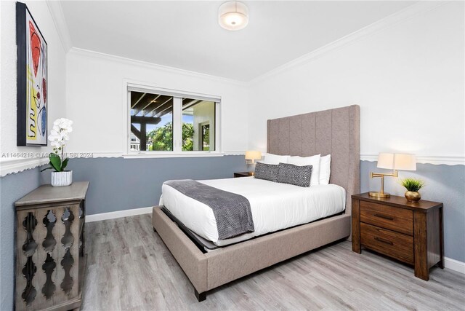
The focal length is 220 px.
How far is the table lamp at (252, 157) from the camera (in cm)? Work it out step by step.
Edge pixels: (244, 156), (261, 156)
Actual span ≈ 33.8 cm
Span in pixels = 261 - 244 = 17 px
Distance from the camera = focal length × actual span / span in pixels = 220 × 33.8 / 17 = 437.4 cm
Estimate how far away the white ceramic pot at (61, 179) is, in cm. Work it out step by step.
Edge pixels: (50, 178), (72, 178)
Actual span ≈ 19.6 cm
Span in pixels = 72 - 50 = 22 px
Distance from the camera = focal length × actual span / span in pixels = 220 × 19.6 / 22 = 196.0 cm
